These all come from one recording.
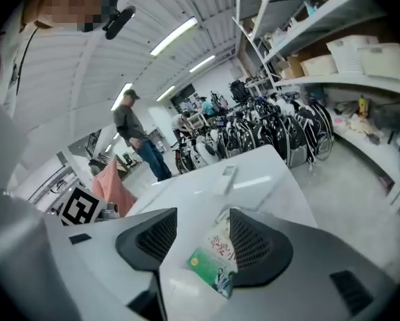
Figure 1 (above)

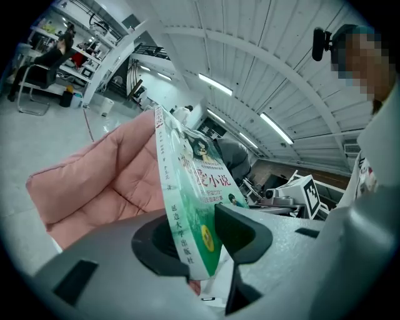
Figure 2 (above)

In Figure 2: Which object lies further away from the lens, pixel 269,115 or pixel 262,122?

pixel 262,122

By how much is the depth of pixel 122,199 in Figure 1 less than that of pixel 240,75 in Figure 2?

87.8cm

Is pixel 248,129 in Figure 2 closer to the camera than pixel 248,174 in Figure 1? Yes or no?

no

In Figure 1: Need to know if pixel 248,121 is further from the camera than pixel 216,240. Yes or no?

yes

